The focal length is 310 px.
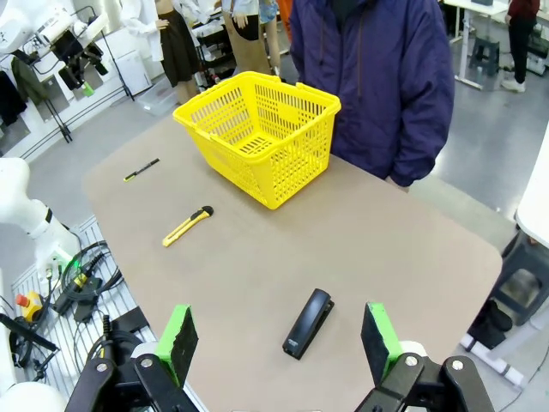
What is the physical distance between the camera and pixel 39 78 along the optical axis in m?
2.933

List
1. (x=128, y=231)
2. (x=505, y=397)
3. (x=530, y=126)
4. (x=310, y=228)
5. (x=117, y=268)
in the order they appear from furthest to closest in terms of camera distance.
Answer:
(x=530, y=126) > (x=505, y=397) > (x=117, y=268) > (x=128, y=231) > (x=310, y=228)

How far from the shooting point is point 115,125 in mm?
3302

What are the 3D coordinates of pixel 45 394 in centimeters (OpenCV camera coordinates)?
(-28.0, 22.1, 26.0)

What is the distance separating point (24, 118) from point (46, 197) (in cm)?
152.6

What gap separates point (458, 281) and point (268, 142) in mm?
613

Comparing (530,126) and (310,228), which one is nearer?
(310,228)

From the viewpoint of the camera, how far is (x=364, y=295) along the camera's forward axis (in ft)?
1.740

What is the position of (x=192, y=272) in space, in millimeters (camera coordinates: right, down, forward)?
(-172, 123, 635)

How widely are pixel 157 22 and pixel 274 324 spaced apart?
221.5 cm

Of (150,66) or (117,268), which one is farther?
(150,66)

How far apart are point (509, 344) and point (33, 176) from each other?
4639 mm

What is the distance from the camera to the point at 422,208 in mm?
630

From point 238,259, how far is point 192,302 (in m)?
0.130

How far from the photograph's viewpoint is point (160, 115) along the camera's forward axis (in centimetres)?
315.2

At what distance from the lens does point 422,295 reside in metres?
0.504

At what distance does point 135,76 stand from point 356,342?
4.339m

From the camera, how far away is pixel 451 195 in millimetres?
1723

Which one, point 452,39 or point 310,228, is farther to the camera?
point 452,39

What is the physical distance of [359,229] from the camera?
0.627 metres

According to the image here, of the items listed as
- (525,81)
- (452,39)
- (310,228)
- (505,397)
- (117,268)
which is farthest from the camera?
(452,39)

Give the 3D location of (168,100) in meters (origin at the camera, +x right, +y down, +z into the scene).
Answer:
(-1.182, -1.268, 3.192)

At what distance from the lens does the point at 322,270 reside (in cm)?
58.2
